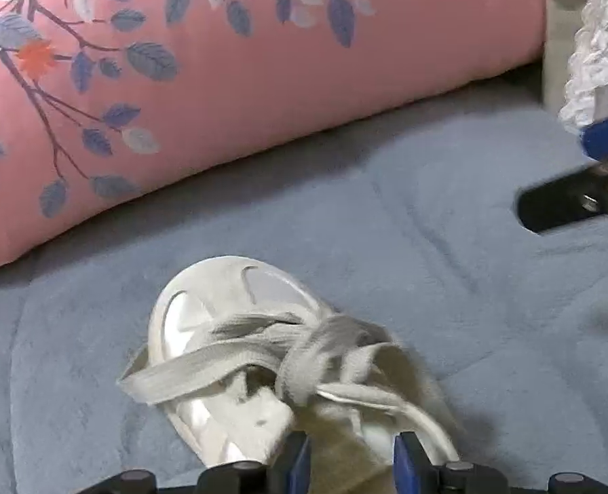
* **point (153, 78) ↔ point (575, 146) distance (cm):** 37
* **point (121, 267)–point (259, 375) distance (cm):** 21
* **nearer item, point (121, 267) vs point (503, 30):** point (121, 267)
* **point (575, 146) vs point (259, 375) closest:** point (259, 375)
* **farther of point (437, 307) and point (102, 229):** point (102, 229)
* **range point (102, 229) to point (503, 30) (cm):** 41
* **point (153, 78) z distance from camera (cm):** 32
